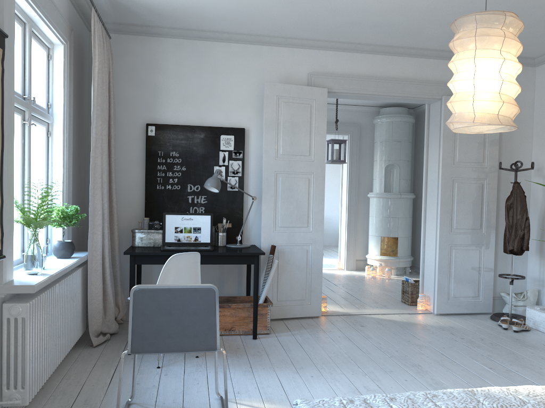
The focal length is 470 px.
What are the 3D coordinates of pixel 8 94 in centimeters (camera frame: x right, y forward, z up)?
(-138, 247, 62)

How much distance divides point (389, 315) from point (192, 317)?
3180mm

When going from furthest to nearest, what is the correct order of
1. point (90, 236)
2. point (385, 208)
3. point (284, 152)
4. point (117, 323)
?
1. point (385, 208)
2. point (284, 152)
3. point (117, 323)
4. point (90, 236)

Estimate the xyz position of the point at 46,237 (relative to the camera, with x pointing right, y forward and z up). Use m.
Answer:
(-1.71, 3.56, -0.19)

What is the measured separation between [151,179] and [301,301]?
6.29 feet

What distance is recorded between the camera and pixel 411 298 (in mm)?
5535

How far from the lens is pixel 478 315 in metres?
5.10

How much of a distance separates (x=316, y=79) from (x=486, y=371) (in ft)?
10.0

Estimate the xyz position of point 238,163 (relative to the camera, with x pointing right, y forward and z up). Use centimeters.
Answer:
(-34, 467, 49)

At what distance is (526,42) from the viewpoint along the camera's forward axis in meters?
4.65

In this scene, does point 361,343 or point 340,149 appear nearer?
point 361,343

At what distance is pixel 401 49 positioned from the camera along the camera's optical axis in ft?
16.0

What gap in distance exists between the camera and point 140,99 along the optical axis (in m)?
4.54

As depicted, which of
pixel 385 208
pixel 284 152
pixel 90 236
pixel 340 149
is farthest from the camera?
pixel 385 208

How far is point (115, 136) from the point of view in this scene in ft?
14.8

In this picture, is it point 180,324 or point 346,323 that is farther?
point 346,323

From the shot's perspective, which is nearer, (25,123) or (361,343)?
(25,123)

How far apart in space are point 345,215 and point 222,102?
13.2 feet

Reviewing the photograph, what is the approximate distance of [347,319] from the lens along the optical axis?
4.84 meters

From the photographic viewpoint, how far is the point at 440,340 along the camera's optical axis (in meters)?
4.16

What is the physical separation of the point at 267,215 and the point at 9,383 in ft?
8.78

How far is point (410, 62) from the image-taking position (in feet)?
16.4

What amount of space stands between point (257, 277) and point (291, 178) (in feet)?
3.76
